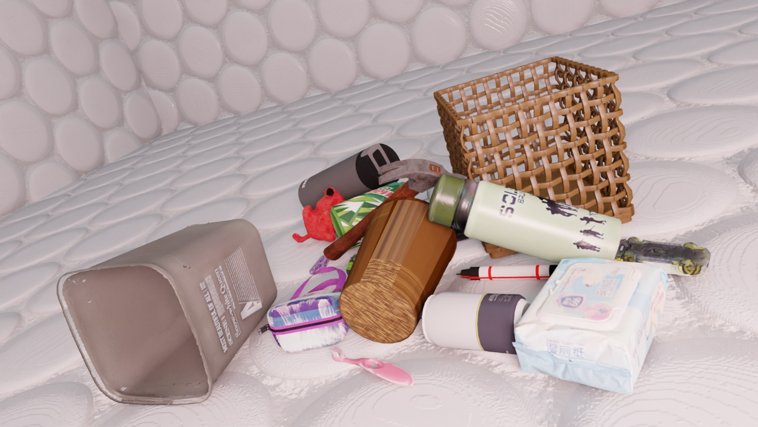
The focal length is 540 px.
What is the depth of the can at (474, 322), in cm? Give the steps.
Edge pixels: (422, 310), (520, 319)
True size across the view: about 11.2 cm
Apparent size = sqrt((520 - 422)^2 + (319 - 310)^2) = 98 px
Distance = focal length * true size / apparent size = 540 * 11.2 / 98 = 61.7 cm
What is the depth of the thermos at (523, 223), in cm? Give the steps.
Edge pixels: (430, 196), (617, 250)
True size across the view: about 24.9 cm
Apparent size = sqrt((617 - 430)^2 + (250 - 196)^2) = 195 px
Distance = focal length * true size / apparent size = 540 * 24.9 / 195 = 69.0 cm
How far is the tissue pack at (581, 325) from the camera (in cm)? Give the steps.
Edge pixels: (524, 313), (652, 343)
True size across the view: about 13.7 cm
Apparent size = sqrt((652 - 524)^2 + (343 - 313)^2) = 131 px
Distance = focal length * true size / apparent size = 540 * 13.7 / 131 = 56.5 cm
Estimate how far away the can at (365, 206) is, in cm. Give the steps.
Edge pixels: (335, 235), (407, 181)
True size across the view: about 16.2 cm
Apparent size = sqrt((407 - 335)^2 + (235 - 181)^2) = 90 px
Distance = focal length * true size / apparent size = 540 * 16.2 / 90 = 97.2 cm
